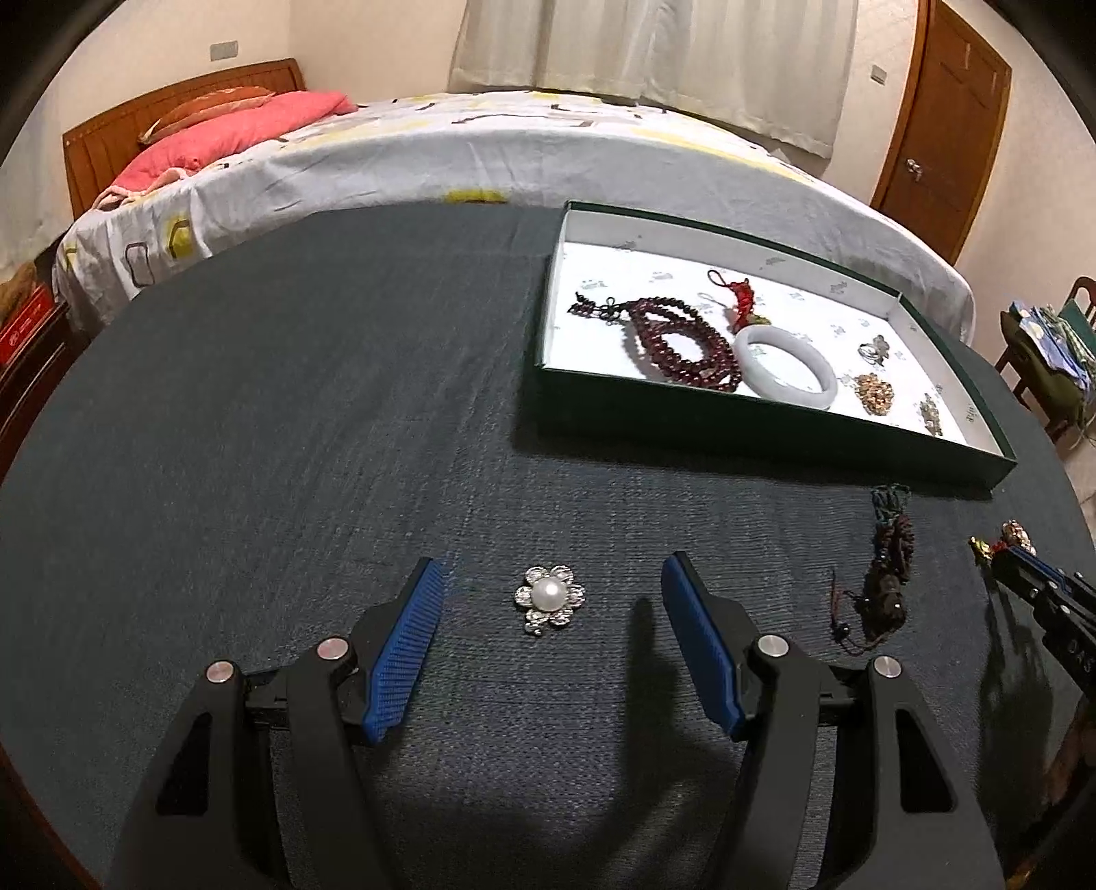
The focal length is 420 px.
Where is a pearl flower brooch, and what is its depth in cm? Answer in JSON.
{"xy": [549, 598], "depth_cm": 12.4}
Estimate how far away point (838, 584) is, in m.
0.136
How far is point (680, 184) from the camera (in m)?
0.410
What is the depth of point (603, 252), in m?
0.289
